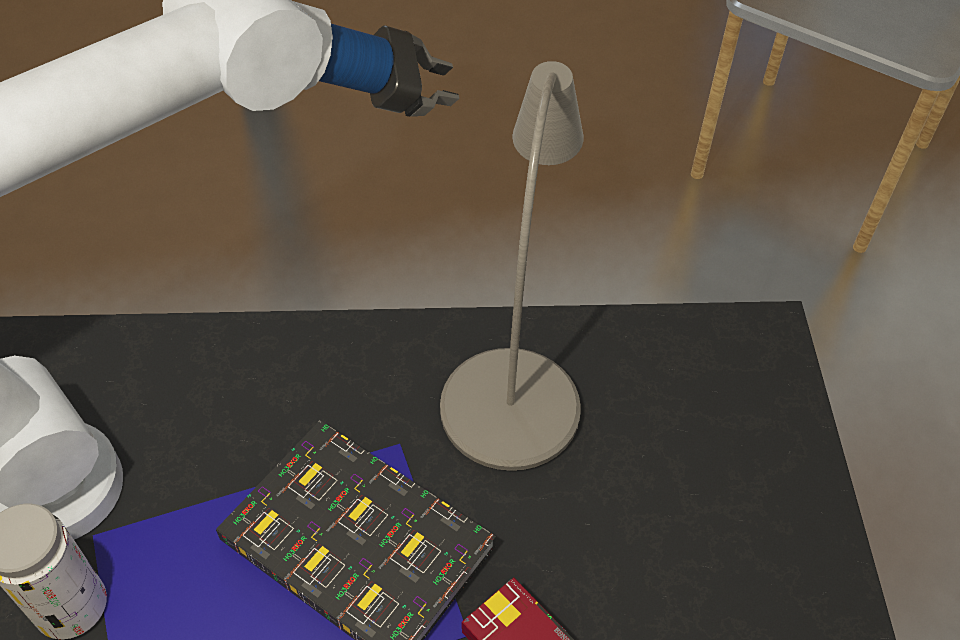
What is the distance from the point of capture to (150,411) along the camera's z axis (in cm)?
114.7

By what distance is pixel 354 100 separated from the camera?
2460 mm

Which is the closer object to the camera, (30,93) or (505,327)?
(30,93)

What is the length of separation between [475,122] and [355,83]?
143.9 cm

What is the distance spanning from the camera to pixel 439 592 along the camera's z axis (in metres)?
0.999

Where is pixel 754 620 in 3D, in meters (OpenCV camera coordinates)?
(0.265, 0.290, 1.012)

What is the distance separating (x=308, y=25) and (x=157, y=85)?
5.66 inches

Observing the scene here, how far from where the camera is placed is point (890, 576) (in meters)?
1.755

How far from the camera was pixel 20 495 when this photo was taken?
96.9 cm

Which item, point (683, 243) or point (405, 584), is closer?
point (405, 584)

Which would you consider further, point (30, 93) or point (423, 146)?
point (423, 146)

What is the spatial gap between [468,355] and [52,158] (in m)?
0.527

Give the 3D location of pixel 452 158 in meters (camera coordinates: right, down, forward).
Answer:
(-0.062, -0.362, 2.346)

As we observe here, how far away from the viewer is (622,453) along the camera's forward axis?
1.122m

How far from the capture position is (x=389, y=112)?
7.993 feet

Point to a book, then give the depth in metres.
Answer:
[357,539], 1.031 metres

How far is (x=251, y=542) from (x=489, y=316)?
383 millimetres

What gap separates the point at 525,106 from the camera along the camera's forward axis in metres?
1.037
